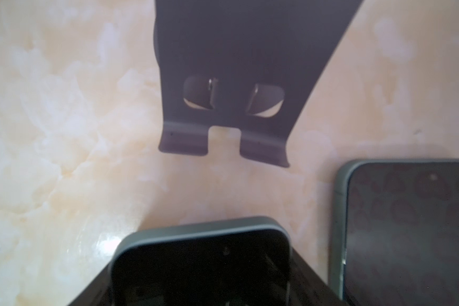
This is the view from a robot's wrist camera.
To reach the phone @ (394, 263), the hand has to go right.
